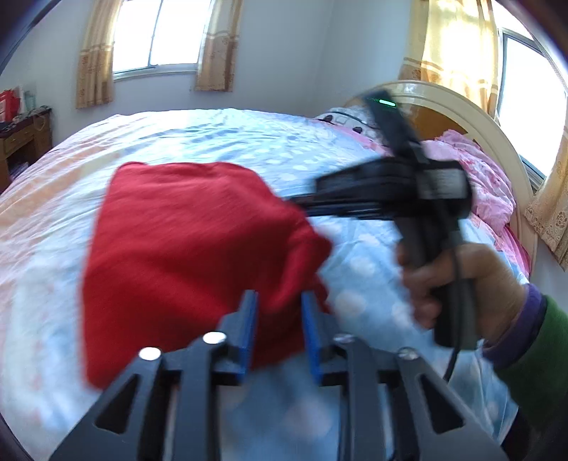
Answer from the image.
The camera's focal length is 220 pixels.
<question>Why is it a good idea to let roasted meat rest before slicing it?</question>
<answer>Resting helps the meat keep more of its juices when it is cut.</answer>
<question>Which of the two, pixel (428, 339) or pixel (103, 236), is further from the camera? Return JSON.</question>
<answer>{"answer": "pixel (428, 339)"}</answer>
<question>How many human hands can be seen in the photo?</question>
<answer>One hand</answer>
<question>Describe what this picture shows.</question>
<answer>A red fabric item lies on a bed with patterned blue and white bedding, with black gripper equipment in front of it and windows with curtains in the background.</answer>
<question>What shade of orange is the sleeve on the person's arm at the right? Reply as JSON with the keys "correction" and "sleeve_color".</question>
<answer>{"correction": "The sleeve is not orange.", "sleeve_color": "green with a purple cuff"}</answer>
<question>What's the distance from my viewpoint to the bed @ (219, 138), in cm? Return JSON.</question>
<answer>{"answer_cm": 52.9}</answer>
